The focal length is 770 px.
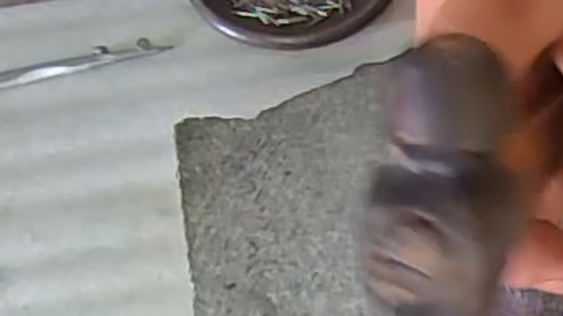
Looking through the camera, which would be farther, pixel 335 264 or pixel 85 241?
pixel 85 241

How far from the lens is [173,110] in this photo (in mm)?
388

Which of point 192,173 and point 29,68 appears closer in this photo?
point 192,173

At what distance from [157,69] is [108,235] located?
0.090 metres

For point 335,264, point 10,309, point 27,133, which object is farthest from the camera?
point 27,133

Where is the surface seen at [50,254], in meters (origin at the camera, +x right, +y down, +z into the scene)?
(-0.103, 0.043, 0.361)

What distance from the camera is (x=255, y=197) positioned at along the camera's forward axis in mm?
302

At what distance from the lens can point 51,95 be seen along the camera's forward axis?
1.304 ft

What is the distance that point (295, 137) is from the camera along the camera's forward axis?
0.313 meters

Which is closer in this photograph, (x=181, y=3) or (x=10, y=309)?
(x=10, y=309)

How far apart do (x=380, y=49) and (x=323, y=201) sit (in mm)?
119

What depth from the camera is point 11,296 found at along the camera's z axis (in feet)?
1.159

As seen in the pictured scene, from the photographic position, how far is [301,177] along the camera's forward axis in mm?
304

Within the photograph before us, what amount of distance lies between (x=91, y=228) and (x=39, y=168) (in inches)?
1.69

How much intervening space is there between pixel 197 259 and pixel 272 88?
121 millimetres

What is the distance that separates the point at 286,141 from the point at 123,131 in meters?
0.108

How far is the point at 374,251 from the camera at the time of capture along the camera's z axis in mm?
288

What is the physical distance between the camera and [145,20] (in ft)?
1.358

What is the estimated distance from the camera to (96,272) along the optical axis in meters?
0.354

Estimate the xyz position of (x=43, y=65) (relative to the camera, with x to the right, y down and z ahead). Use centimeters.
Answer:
(-12.1, -4.8, 40.7)

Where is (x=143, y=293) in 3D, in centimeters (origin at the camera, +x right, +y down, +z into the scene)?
(-6.0, 5.9, 34.8)

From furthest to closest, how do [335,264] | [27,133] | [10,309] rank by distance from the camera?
[27,133], [10,309], [335,264]

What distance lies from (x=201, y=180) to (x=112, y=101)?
0.108 m
